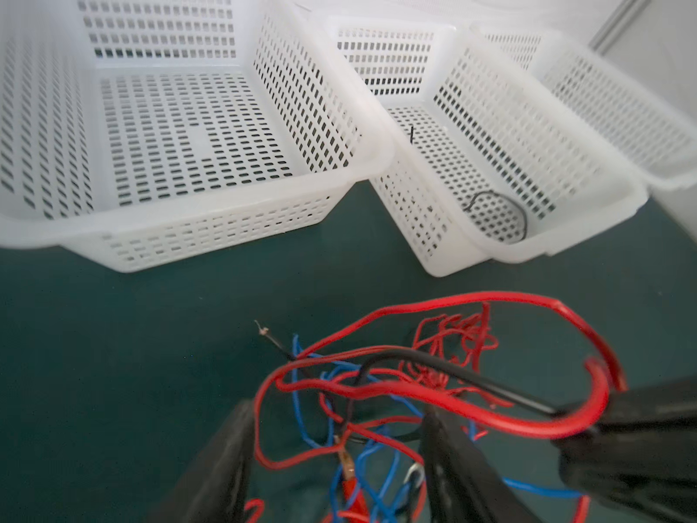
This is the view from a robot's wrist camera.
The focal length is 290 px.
is the camera less than 50 centimeters away from the baskets at [195, 235]
Reply YES or NO.
YES
how much behind pixel [381, 455] is pixel [507, 28]
About 27.5 centimeters
From this vantage point, how far off is pixel [134, 252]?
About 20.0 centimeters
what's the real distance the baskets at [195, 235] to pixel [507, 28]
About 59.4 centimeters
Check whether the distance from the camera to pixel [500, 124] is below 90 centimeters. Reply YES or NO.
YES
Distance of pixel [372, 425] from camera < 9 centimeters? Reply YES or NO.
NO
Depth comparison between pixel [16, 43] and pixel [372, 187]: which is farther?
Pixel [372, 187]
